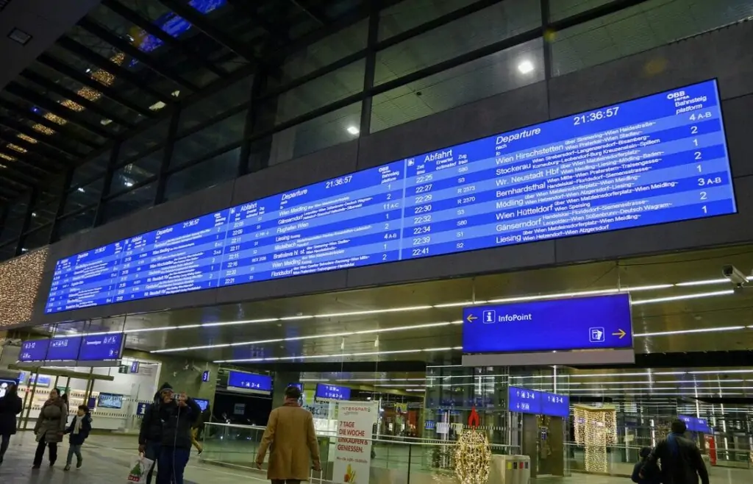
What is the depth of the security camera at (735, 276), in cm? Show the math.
Edges: (724, 265), (744, 285)
True size ≈ 25.9 cm
Size in pixels = √((744 − 724)² + (285 − 265)²) = 28 px
Focal length ≈ 550 px
Distance = focal length × true size ÷ size in pixels = 550 × 25.9 ÷ 28 = 508.8 cm
